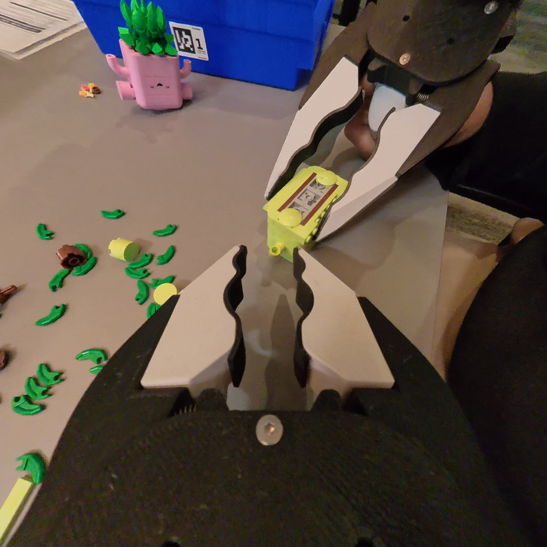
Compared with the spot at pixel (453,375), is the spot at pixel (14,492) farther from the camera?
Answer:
No
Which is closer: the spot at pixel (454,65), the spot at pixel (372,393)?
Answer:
The spot at pixel (372,393)
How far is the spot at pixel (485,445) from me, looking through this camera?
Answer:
Roughly 134 millimeters
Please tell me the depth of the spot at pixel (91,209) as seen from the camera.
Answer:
Roughly 203 millimeters
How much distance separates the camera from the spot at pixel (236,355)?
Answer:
Roughly 72 millimeters
